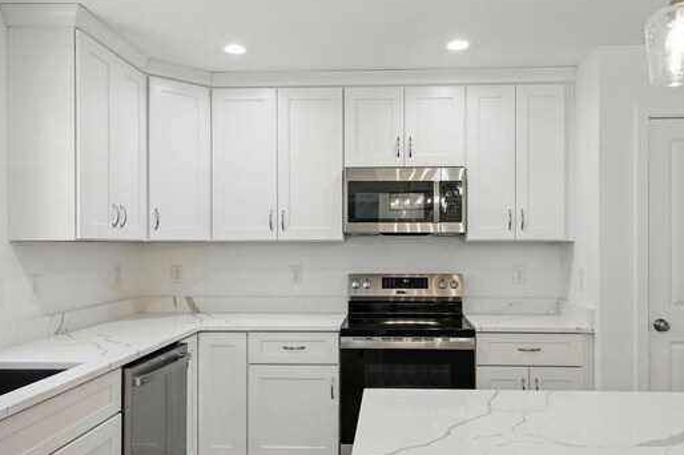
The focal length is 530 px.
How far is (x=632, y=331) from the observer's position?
2656mm

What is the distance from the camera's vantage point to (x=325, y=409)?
290 centimetres

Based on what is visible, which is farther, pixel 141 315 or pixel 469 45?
pixel 141 315

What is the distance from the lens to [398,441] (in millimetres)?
1090

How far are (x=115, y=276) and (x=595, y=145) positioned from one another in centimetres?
289

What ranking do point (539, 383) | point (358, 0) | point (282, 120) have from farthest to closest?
point (282, 120), point (539, 383), point (358, 0)

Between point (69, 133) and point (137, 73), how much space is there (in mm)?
702

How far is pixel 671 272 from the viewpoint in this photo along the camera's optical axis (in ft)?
8.68

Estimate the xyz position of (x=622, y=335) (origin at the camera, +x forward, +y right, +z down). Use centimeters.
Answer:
(266, 146, 57)

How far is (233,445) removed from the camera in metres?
2.93

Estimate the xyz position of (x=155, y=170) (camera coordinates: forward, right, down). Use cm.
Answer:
(309, -106, -32)

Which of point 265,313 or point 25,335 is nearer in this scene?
point 25,335

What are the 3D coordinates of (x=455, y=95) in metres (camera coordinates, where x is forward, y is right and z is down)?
(3.15, 0.68, -0.79)

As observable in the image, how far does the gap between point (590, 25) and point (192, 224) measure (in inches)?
94.4

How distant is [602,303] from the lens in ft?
8.78

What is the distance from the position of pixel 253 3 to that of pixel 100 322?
195 centimetres

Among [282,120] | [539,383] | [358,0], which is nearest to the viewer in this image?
[358,0]

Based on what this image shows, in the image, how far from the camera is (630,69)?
2.70m

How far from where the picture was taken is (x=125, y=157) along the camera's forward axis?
9.36 ft

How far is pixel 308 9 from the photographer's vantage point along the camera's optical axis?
2.41 m

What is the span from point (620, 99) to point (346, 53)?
147 centimetres

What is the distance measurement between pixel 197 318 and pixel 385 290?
3.86 ft

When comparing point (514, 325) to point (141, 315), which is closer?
point (514, 325)
